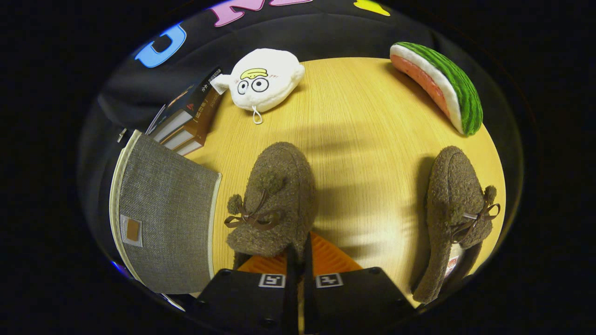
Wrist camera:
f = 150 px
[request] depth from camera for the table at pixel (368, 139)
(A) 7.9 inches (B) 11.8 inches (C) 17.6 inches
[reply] A
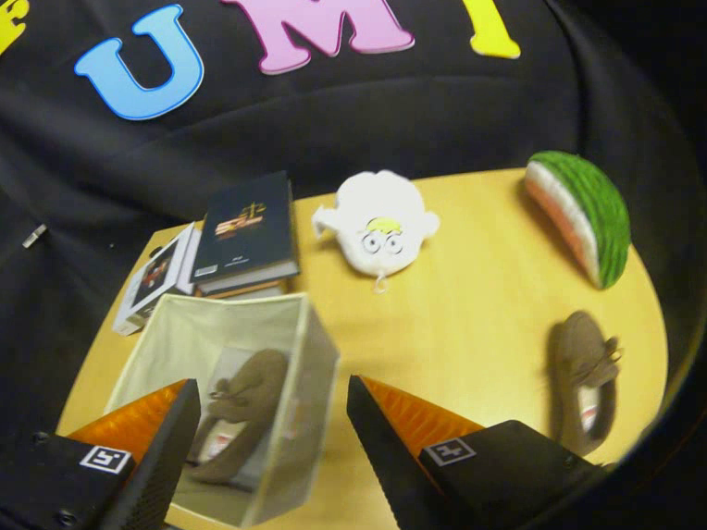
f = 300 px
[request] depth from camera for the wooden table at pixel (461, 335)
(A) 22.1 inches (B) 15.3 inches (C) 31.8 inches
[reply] B
